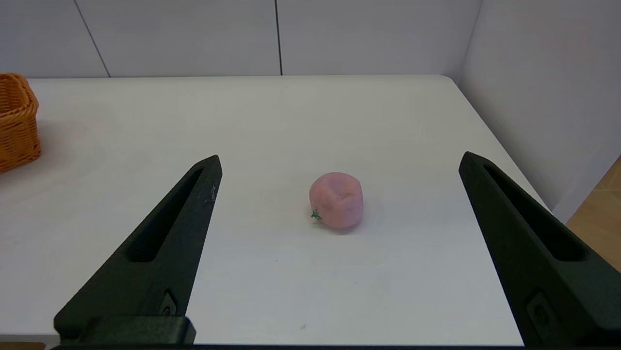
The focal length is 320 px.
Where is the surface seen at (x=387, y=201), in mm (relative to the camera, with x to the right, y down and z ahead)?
(143, 22, 426)

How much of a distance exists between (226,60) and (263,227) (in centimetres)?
46.4

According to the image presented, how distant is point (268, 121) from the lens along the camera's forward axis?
579mm

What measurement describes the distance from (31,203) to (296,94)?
50.6cm

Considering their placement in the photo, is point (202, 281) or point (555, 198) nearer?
point (202, 281)

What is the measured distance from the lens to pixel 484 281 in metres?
0.333

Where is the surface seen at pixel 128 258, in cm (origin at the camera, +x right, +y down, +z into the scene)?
(-4.0, 1.9, 7.9)

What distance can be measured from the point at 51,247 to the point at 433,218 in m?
0.498

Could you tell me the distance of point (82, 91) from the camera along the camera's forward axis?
0.708 meters

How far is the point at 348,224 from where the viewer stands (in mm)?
389

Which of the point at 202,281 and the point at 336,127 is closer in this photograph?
the point at 202,281

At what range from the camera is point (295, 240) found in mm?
384

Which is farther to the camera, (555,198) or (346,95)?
(346,95)

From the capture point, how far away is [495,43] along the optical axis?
56.5 centimetres

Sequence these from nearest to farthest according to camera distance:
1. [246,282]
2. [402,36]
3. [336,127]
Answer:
[246,282] → [336,127] → [402,36]

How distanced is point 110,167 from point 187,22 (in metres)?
0.360

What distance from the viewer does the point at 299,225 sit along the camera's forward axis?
40.1 cm

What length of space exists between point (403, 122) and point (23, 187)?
0.650 m

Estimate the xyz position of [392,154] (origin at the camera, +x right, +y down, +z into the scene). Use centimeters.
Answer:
(17.7, -5.0, 50.1)

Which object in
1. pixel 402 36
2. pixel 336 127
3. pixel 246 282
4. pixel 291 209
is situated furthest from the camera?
pixel 402 36

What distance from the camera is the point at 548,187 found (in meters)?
0.449

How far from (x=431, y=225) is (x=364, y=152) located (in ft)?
0.542

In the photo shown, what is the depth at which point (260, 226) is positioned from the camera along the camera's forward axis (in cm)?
40.2
